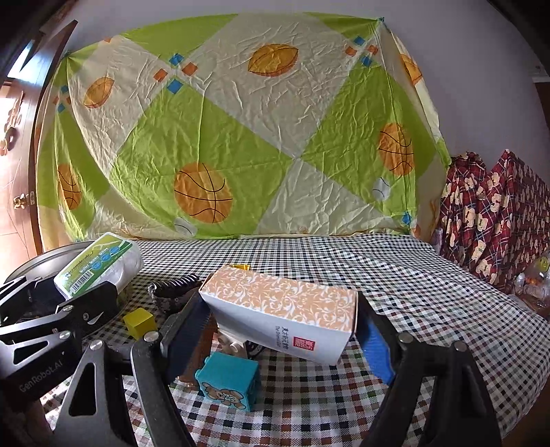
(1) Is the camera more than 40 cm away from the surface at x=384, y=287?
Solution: No.
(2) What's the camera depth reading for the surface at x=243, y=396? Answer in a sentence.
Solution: I'd say 11.1 cm.
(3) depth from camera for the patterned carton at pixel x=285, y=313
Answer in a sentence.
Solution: That's 8.9 cm.
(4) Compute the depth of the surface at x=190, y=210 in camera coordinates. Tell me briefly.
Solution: Maybe 51.5 cm.
